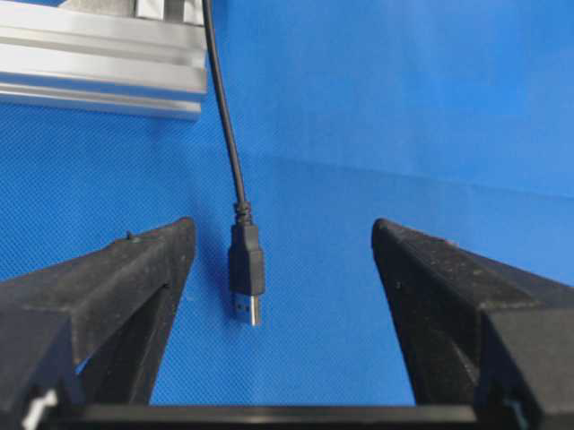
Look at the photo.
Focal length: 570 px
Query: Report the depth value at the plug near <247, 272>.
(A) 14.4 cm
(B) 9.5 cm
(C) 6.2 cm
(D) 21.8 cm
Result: D
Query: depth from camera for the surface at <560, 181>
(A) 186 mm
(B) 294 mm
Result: B
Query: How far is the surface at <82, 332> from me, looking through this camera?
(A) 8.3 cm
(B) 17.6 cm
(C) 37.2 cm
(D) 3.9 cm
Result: A
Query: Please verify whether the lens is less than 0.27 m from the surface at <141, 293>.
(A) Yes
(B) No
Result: A
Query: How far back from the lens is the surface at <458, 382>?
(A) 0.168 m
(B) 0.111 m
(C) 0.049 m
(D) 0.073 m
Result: B
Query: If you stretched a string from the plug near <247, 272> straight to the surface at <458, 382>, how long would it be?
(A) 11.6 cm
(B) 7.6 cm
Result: A
